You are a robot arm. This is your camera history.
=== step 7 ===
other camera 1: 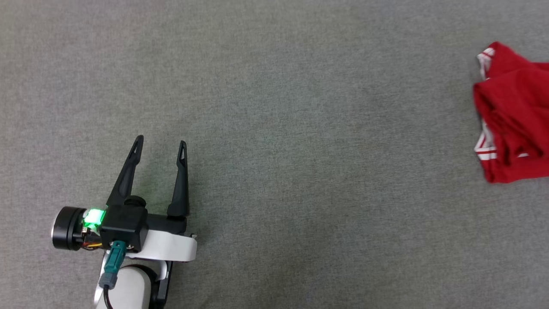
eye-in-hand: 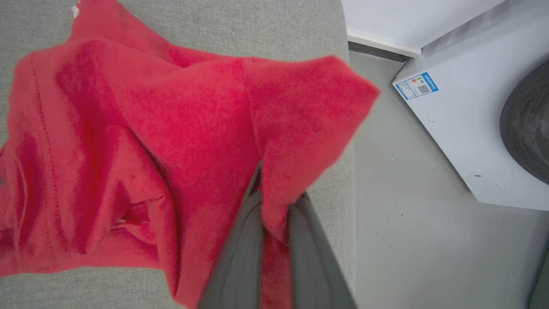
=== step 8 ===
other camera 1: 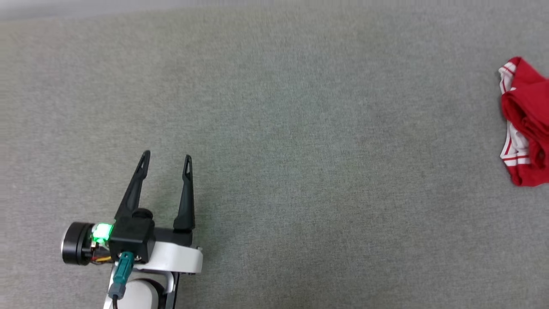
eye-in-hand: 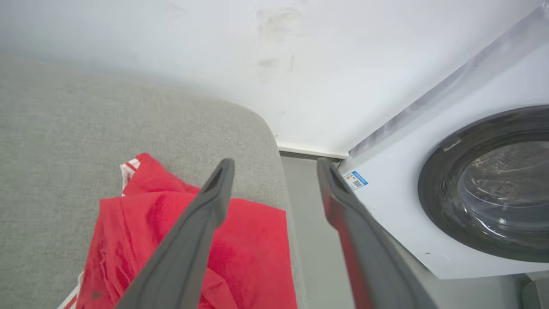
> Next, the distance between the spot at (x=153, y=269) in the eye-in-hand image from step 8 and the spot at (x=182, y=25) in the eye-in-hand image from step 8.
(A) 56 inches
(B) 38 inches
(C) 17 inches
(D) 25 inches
C
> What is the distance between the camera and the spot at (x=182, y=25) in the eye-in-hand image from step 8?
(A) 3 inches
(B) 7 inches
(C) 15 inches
C
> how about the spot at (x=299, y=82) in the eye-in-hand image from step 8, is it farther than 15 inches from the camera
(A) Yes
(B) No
A
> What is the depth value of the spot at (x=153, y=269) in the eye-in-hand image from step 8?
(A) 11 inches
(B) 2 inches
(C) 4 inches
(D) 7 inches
B
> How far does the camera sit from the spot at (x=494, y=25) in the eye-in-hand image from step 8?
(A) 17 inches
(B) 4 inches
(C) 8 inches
A
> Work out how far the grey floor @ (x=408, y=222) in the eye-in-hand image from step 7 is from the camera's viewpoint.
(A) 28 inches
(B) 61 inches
A
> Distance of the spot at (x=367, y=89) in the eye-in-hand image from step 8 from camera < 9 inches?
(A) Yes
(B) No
B
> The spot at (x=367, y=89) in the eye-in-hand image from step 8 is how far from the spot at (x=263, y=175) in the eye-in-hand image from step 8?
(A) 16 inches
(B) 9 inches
A
